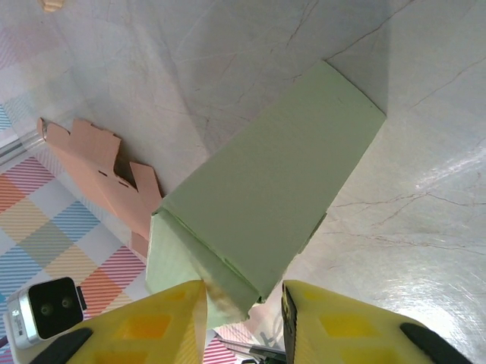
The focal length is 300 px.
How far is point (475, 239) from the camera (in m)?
0.145
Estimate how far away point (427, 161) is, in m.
0.135
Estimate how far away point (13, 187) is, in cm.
76.1
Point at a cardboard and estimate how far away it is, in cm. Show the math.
Position in the image: (252, 206)
Edges: (212, 157), (313, 232)
Span in pixels = √((313 − 212)² + (232 − 157)²) = 126 px
Actual span ≈ 4.0 cm
Distance = focal length × actual span / span in pixels = 300 × 4.0 / 126 = 9.5 cm
